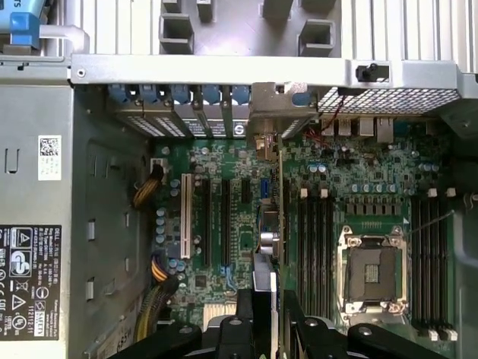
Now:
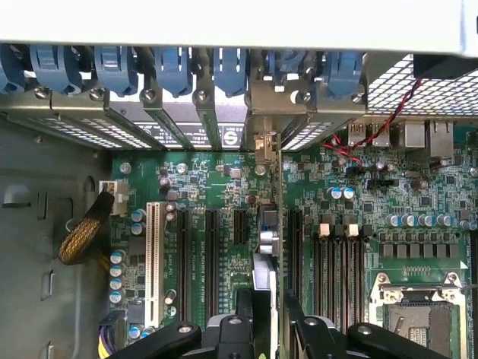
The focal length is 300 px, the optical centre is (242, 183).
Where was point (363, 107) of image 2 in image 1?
[315, 110]
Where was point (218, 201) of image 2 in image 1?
[230, 174]
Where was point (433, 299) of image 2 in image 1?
[383, 244]
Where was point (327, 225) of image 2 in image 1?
[305, 189]
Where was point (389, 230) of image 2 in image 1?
[352, 195]
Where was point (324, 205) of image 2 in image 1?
[305, 177]
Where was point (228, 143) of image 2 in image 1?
[237, 133]
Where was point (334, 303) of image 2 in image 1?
[312, 246]
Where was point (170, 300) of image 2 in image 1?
[197, 241]
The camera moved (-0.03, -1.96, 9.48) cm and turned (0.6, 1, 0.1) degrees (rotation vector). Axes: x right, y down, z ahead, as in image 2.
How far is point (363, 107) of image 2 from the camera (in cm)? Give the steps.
In image 1: (315, 110)
Lens distortion: small
Without the rotation = (315, 110) rotated by (-0.6, -1, -0.1) degrees = (309, 113)
Shift in x = 309 - 363 = -54 px
Pixels from centre = 309 - 242 = 67 px
Depth = (focal length × move right - pixels from centre × move ahead) / shift = (300 × (-0.03) - 67 × 9.48) / (-54) = (-9 - 635.16) / (-54) = -644.16 / (-54) = 11.9 cm
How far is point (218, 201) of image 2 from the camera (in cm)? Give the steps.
In image 1: (230, 174)
Lens distortion: small
Without the rotation = (230, 174) rotated by (-0.6, -1, -0.1) degrees = (225, 177)
Shift in y = 177 - 201 = -24 px
Pixels from centre = 177 - 183 = -6 px
Depth = (focal length × move down - pixels from centre × move ahead) / shift = (300 × (-1.96) - (-6) × 9.48) / (-24) = (-588 - (-56.88)) / (-24) = -531.12 / (-24) = 22.1 cm
